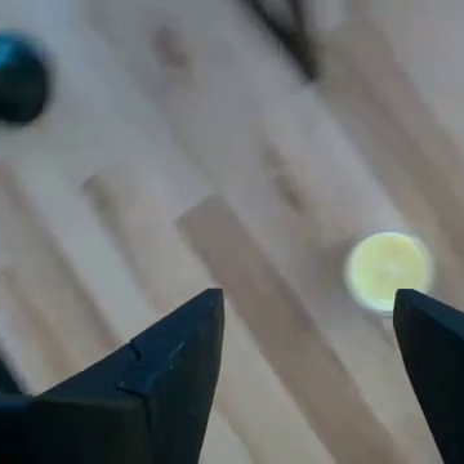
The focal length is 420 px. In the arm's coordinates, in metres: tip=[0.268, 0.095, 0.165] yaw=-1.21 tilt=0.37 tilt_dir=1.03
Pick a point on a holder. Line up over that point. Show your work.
Holder: pixel (9, 75)
Where the gripper would land: (355, 240)
Gap right in the picture ≈ -0.239 m
Gap up in the picture ≈ 0.115 m
Picture right, in the arm's axes = (cos(yaw), sin(yaw)) = (cos(-1.21), sin(-1.21)) = (0.353, -0.936)
Picture up, in the arm's axes = (-sin(yaw), cos(yaw)) = (0.936, 0.353)
Move = gap right * picture right + gap up * picture up = -0.239 * (0.353, -0.936) + 0.115 * (0.936, 0.353) = (0.023, 0.264) m
New position = tip + move = (0.268, 0.095) + (0.023, 0.264) = (0.291, 0.359) m
Length of the move = sqrt(0.023^2 + 0.264^2) = 0.265 m
Lined up to begin with (within 0.02 m)? 0.265 >= 0.02, so no
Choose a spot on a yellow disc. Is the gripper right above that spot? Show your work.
Yellow disc: pixel (388, 270)
Where the gripper would land: (355, 240)
Gap right in the picture ≈ 0.021 m
Gap up in the picture ≈ -0.013 m
Picture right, in the arm's axes = (cos(yaw), sin(yaw)) = (cos(-1.21), sin(-1.21)) = (0.353, -0.936)
Picture up, in the arm's axes = (-sin(yaw), cos(yaw)) = (0.936, 0.353)
Move = gap right * picture right + gap up * picture up = 0.021 * (0.353, -0.936) + (-0.013) * (0.936, 0.353) = (-0.005, -0.024) m
New position = tip + move = (0.268, 0.095) + (-0.005, -0.024) = (0.263, 0.071) m
Length of the move = sqrt((-0.005)^2 + (-0.024)^2) = 0.025 m
Lined up (within 0.02 m)? 0.025 >= 0.02, so no
